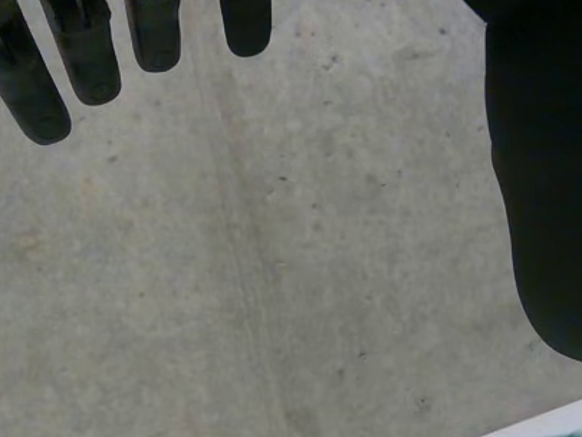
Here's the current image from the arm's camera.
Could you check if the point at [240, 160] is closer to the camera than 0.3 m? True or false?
False.
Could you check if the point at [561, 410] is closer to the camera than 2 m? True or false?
True.
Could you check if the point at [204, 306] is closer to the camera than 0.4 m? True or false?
False.
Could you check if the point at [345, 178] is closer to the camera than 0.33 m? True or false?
False.
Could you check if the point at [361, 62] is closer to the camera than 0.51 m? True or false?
False.
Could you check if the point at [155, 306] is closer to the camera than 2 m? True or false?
True.
